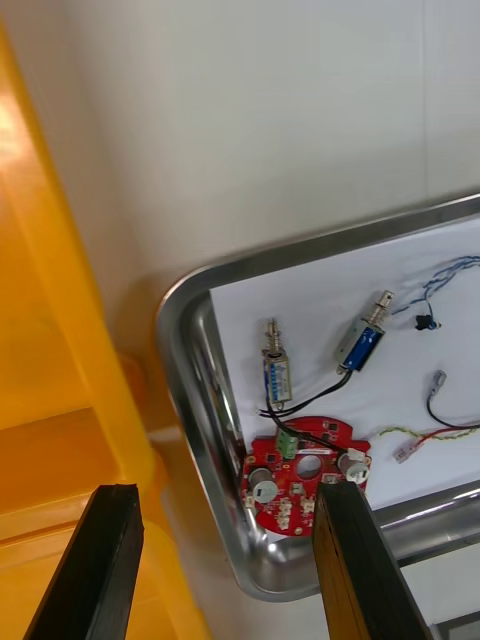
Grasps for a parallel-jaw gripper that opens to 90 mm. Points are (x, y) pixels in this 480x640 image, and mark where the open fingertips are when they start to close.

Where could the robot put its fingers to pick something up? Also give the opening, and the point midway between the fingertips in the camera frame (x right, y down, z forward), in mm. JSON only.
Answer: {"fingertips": [[245, 370], [301, 362]], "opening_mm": 36, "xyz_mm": [27, 34, 242]}

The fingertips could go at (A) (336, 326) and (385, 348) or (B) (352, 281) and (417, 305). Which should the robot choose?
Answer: A

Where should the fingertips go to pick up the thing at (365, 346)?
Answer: [[341, 320], [385, 344]]

